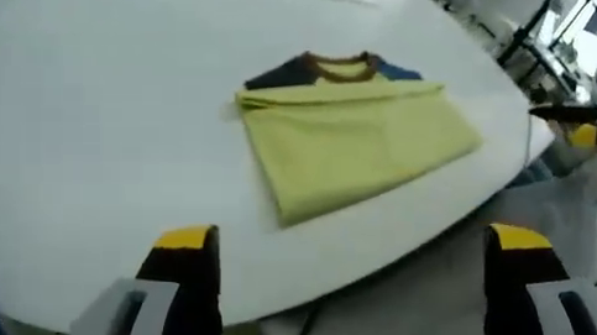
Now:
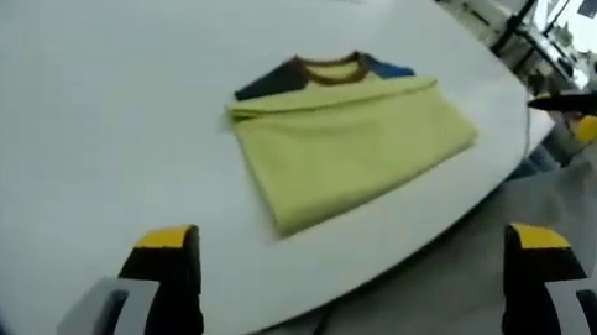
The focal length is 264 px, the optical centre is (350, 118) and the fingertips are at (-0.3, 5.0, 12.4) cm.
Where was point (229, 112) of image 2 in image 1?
[238, 101]
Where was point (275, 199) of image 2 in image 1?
[280, 189]
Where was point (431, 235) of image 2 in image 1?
[431, 235]
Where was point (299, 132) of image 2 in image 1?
[308, 126]
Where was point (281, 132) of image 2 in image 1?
[289, 125]
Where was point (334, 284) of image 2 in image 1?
[332, 278]
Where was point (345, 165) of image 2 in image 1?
[351, 160]
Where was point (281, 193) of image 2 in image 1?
[287, 183]
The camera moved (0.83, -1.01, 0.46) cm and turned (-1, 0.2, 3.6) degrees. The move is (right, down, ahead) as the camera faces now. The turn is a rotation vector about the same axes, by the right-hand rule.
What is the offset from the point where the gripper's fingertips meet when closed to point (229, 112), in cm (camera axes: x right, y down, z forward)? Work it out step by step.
Match in image 1: (238, 101)
Lens distortion: small
Without the rotation = (238, 101) rotated by (1, -0.2, -3.6) degrees = (236, 103)
Shift in y = 103 - 112 = -9 px, too small to triangulate
Depth by eye ≈ 28.6 cm
Right of the camera ≈ -14.3 cm
Down from the camera ≈ -0.7 cm
From the fingertips = (right, down, depth) - fingertips = (-14.3, -0.7, 28.6) - (-0.3, 5.0, 12.4) = (-14.0, -5.7, 16.2) cm
Between the fingers? no
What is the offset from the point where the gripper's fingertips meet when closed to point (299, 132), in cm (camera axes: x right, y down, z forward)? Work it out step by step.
Match in image 1: (308, 126)
Lens distortion: small
Without the rotation = (308, 126) rotated by (1, -0.2, -3.6) degrees = (308, 124)
Shift in x = 308 - 299 = 9 px, too small to triangulate
Depth by eye ≈ 30.5 cm
Right of the camera = (x - centre x) * depth / focal length = (299 - 350) * 30.5 / 264 = -5.9 cm
Down from the camera = (y - centre y) * depth / focal length = (132 - 118) * 30.5 / 264 = 1.6 cm
From the fingertips = (right, down, depth) - fingertips = (-5.9, 1.6, 30.5) - (-0.3, 5.0, 12.4) = (-5.6, -3.4, 18.1) cm
Between the fingers? no
